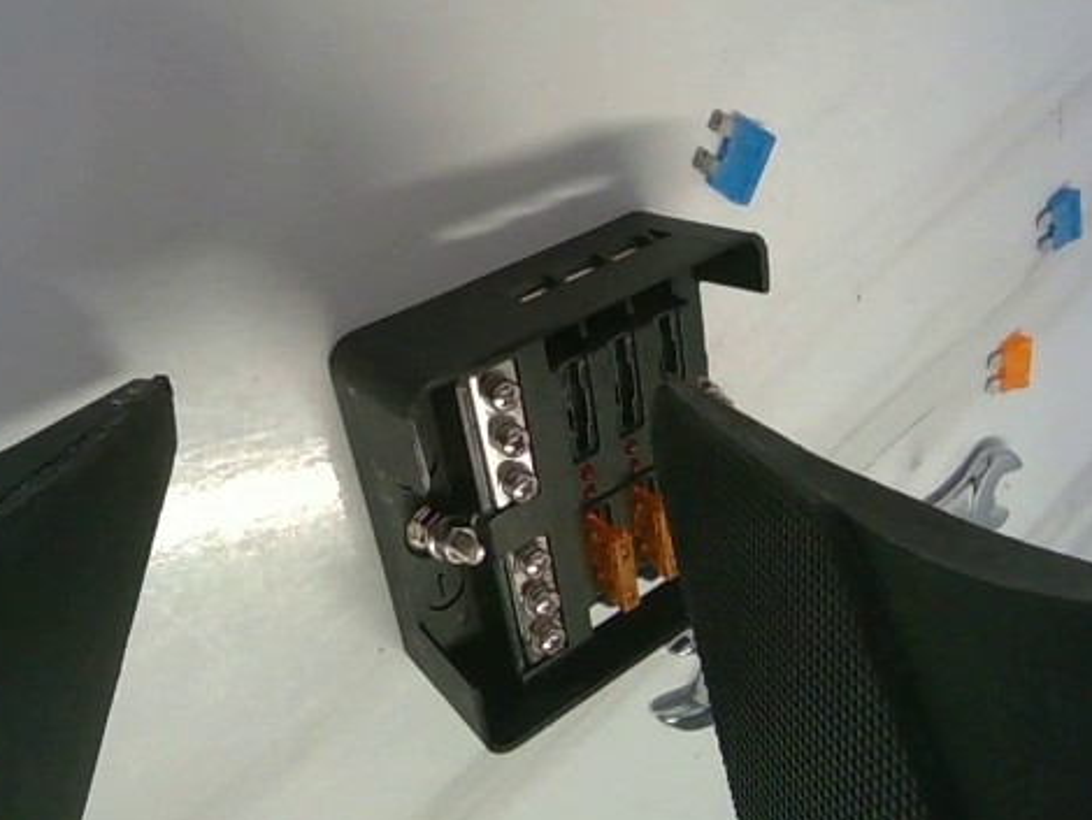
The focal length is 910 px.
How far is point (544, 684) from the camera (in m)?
0.190
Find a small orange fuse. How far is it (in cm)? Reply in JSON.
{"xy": [1007, 363], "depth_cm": 31.1}
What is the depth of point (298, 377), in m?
0.177
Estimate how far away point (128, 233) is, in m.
0.154
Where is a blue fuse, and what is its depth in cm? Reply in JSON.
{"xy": [733, 170], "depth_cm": 22.2}
